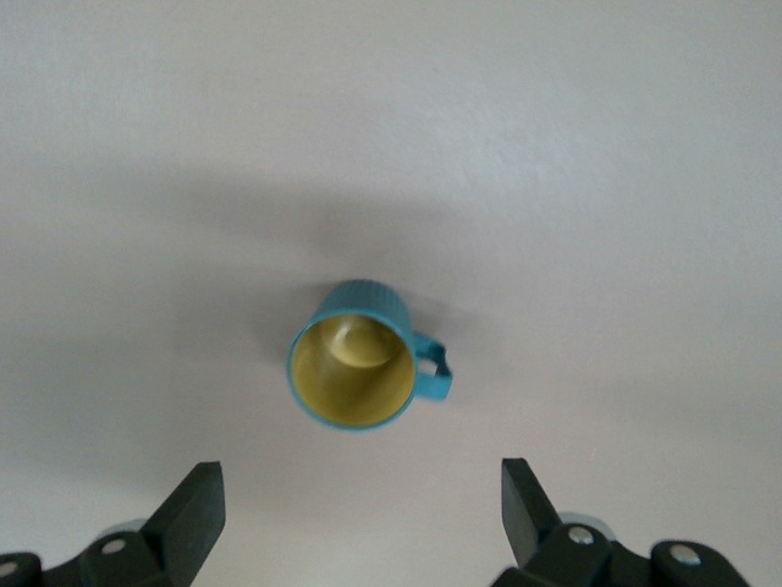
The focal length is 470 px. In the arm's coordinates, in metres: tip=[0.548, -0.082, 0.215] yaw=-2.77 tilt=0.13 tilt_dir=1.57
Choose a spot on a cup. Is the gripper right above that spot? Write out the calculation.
Cup: at (357, 355)
Spot straight below the gripper: (390, 307)
Error right in the picture ~ -0.027 m
Error up in the picture ~ -0.040 m
Picture right, in the arm's axes = (cos(yaw), sin(yaw)) = (cos(-2.77), sin(-2.77)) = (-0.932, -0.363)
Picture up, in the arm's axes = (-sin(yaw), cos(yaw)) = (0.363, -0.932)
Move = error right * picture right + error up * picture up = -0.027 * (-0.932, -0.363) + (-0.040) * (0.363, -0.932) = (0.011, 0.047) m
Target = tip + move = (0.548, -0.082) + (0.011, 0.047) = (0.559, -0.035) m
Length of the move = sqrt(0.011**2 + 0.047**2) = 0.048 m
Lined up (within 0.02 m)? 0.048 >= 0.02, so no
